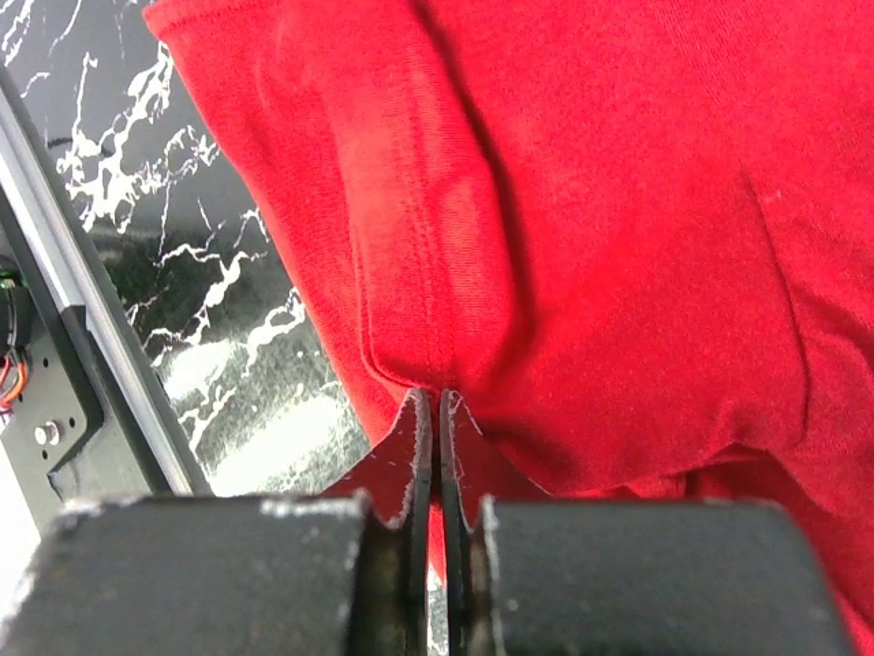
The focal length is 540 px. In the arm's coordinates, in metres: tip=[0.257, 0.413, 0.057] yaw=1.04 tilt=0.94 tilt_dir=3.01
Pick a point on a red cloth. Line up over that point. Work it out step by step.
Red cloth: at (587, 217)
Going straight down, the gripper lands at: (465, 394)
Offset right in the picture ≈ 0.036 m
Offset up in the picture ≈ 0.053 m
Picture right, in the arm's axes = (cos(yaw), sin(yaw)) = (cos(1.04), sin(1.04)) = (0.506, 0.862)
Picture up, in the arm's axes = (-sin(yaw), cos(yaw)) = (-0.862, 0.506)
Move = offset right · picture right + offset up · picture up = 0.036 · (0.506, 0.862) + 0.053 · (-0.862, 0.506) = (-0.027, 0.058) m
Goal = tip + move = (0.257, 0.413) + (-0.027, 0.058) = (0.230, 0.471) m
Length of the move = √((-0.027)² + 0.058²) = 0.064 m
Already lined up (within 0.02 m)? 0.064 ≥ 0.02, so no
